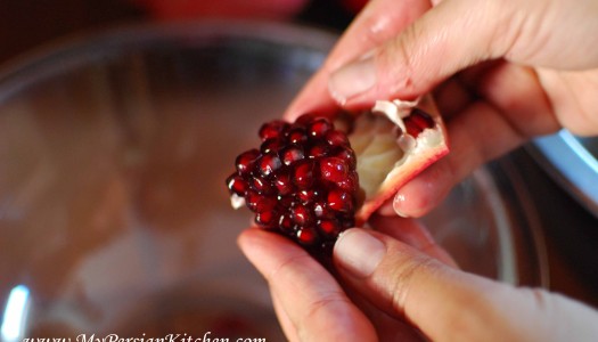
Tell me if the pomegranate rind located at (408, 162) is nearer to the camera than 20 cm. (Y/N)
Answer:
N
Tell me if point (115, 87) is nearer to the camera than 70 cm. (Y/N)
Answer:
Y
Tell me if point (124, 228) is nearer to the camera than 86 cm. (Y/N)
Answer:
Y
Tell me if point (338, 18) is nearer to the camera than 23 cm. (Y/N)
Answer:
N
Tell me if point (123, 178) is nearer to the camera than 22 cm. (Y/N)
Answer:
N
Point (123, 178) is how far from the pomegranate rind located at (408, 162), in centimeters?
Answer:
16 cm
